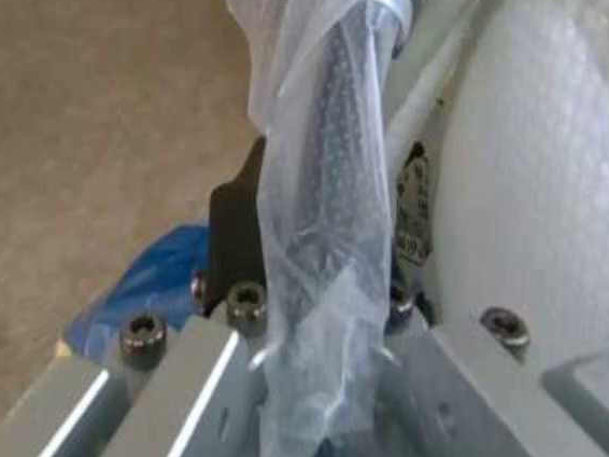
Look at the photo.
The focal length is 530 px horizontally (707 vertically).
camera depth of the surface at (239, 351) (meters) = 0.09
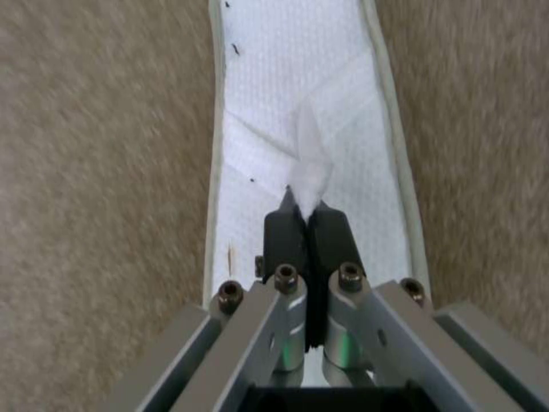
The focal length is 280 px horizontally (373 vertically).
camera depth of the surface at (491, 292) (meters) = 0.14
